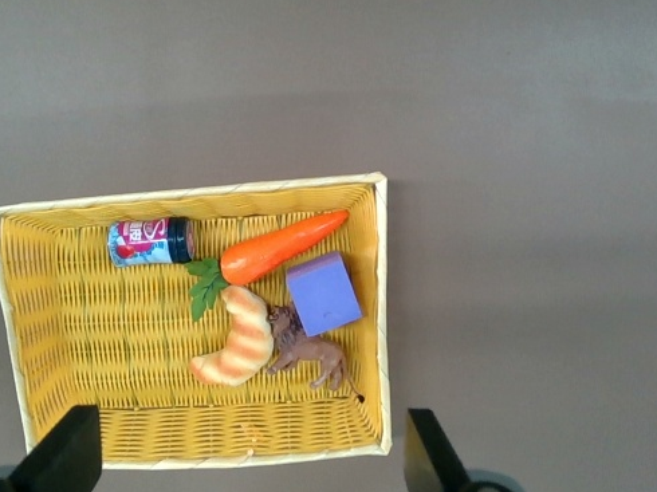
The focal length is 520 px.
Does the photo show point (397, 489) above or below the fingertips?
In the photo, point (397, 489) is below the fingertips.
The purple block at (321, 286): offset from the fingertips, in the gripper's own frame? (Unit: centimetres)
You'd move 4.2 cm right, 3.3 cm down and 34.1 cm forward.
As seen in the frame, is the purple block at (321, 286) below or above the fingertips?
In the frame, the purple block at (321, 286) is above the fingertips.
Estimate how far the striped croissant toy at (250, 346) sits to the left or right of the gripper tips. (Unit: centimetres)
Estimate: 3.1 cm left.
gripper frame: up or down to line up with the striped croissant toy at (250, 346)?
You'd move down.
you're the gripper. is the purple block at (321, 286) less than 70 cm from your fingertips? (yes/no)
yes
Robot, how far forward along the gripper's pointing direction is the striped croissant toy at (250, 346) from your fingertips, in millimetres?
Still 373 mm.
